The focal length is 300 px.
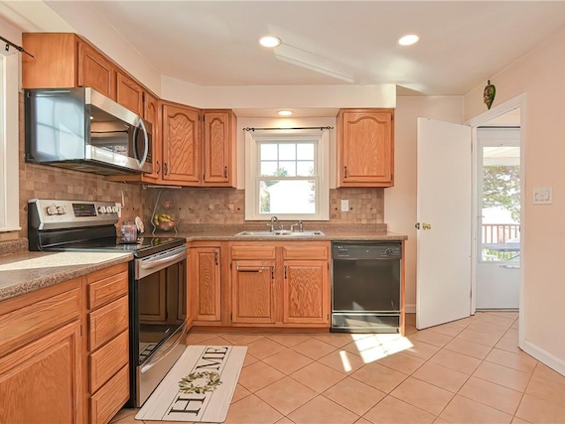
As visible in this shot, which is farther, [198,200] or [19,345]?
[198,200]

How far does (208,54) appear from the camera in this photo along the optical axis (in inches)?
96.1

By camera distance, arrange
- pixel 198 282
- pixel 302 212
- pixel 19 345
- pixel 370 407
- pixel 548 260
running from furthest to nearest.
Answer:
pixel 302 212, pixel 198 282, pixel 548 260, pixel 370 407, pixel 19 345

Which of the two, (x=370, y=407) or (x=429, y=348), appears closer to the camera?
(x=370, y=407)

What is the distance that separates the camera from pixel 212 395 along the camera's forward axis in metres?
1.86

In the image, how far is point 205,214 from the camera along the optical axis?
134 inches

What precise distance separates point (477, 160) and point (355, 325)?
2.32m

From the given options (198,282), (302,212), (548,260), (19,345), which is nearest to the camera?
(19,345)

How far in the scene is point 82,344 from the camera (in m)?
1.40

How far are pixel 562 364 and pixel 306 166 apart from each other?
2.65 meters

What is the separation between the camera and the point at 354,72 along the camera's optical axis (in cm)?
275

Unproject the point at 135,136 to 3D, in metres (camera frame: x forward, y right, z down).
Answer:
(2.28, -1.10, -0.56)

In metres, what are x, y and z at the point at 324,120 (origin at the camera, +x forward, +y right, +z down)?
(3.34, 0.46, -1.01)

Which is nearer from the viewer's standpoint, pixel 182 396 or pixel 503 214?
pixel 182 396

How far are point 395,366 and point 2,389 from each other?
2.17m

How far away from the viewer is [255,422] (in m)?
1.63

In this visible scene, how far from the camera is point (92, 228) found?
229cm

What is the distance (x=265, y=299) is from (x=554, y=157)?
8.17ft

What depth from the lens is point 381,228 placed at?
3.32 meters

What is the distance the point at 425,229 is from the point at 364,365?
1420mm

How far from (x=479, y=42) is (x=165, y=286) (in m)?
2.89

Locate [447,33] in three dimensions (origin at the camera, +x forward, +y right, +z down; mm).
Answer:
(2115, 1164, -1260)

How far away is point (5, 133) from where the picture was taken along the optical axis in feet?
5.64
